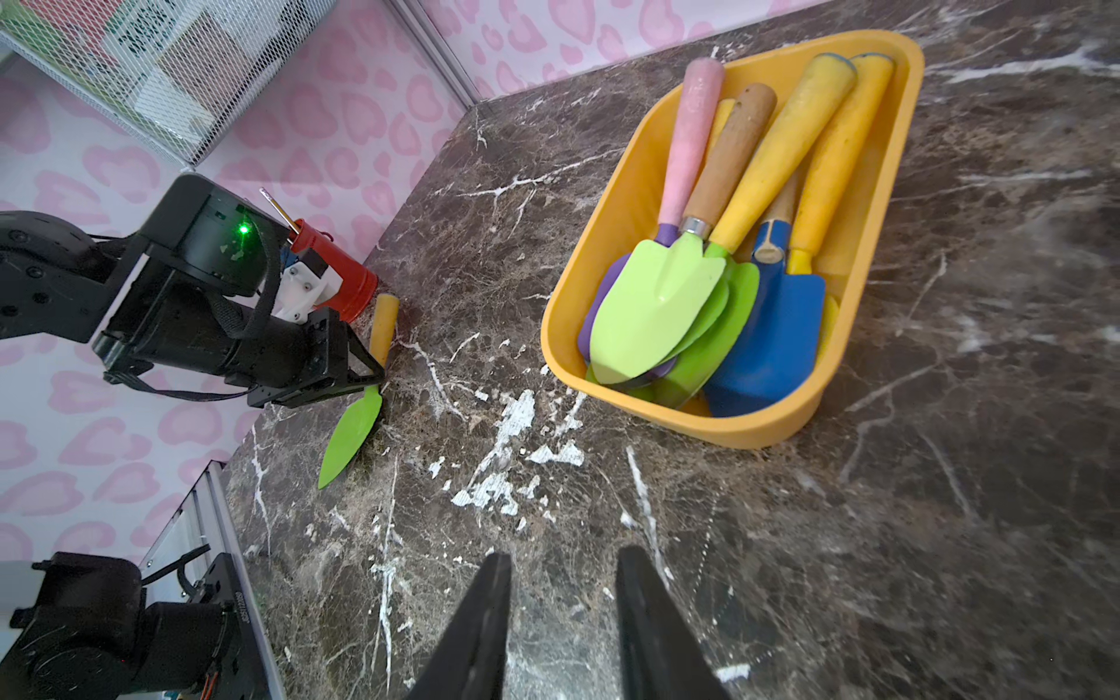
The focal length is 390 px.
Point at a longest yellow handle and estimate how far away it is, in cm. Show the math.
Location: (826, 81)
Endpoints: (763, 140), (798, 164)
Size in the image = √((798 - 763)² + (164 - 140)²) = 42 px
Real size ≈ 2.3 cm
Depth = focal length · real size / size in the image = 390 · 2.3 / 42 = 21.4 cm
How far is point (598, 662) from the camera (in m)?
0.211
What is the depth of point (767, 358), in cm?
21.7
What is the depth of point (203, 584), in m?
0.430
